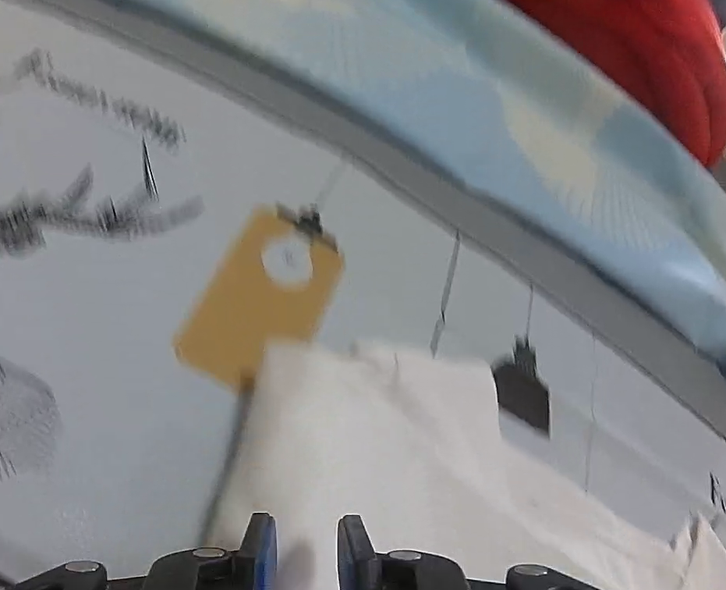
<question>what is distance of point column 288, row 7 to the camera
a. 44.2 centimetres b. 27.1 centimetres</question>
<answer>a</answer>
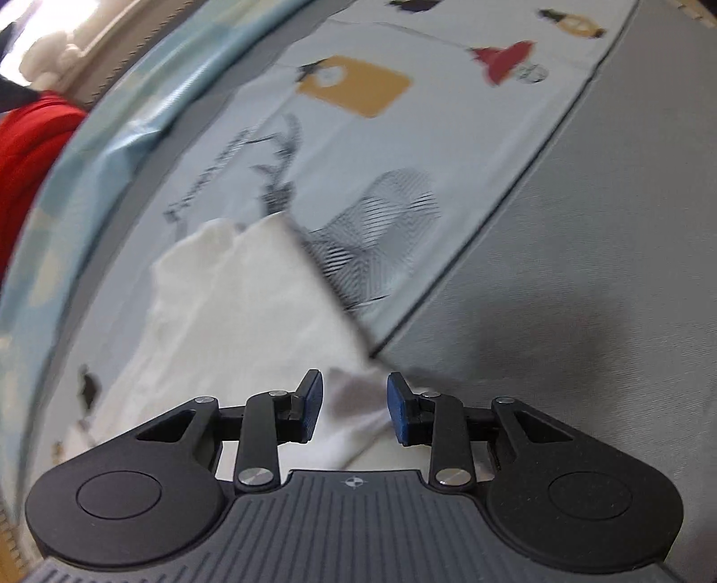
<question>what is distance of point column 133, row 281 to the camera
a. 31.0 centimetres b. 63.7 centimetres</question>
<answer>a</answer>
